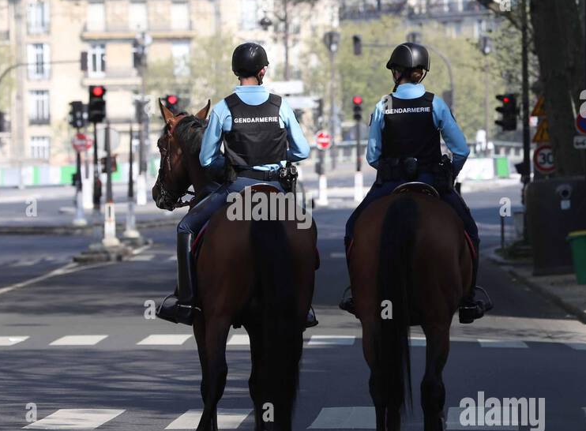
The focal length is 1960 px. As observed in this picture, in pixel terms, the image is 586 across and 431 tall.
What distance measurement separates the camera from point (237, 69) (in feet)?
36.3

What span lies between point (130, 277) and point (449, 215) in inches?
1092

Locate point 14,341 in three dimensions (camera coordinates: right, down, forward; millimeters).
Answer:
(-3331, 1507, 23363)

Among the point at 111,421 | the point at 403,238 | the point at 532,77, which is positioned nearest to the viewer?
the point at 403,238

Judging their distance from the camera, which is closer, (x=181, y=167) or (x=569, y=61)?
(x=181, y=167)

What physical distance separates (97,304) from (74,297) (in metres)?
1.68

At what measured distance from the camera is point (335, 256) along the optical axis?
45.7 m

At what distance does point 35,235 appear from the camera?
62.7 metres

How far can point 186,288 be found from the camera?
10.9 meters

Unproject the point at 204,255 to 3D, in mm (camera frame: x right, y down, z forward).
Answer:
(-478, 216, 10610)

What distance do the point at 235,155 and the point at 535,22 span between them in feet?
88.5

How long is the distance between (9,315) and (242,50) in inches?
696

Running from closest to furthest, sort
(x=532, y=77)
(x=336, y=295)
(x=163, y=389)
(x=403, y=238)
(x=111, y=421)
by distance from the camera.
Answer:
(x=403, y=238) → (x=111, y=421) → (x=163, y=389) → (x=336, y=295) → (x=532, y=77)

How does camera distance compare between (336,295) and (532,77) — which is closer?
(336,295)

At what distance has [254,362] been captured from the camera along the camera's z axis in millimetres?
10925

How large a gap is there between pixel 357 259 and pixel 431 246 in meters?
0.42

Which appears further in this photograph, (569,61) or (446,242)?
(569,61)

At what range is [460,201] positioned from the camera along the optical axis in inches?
425

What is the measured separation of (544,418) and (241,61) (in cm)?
419

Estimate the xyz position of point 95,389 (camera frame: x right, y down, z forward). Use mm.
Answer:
(-1723, 1516, 17007)

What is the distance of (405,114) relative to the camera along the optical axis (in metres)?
10.8

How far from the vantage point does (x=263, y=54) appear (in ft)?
36.2

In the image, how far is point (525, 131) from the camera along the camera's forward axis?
50.4 m
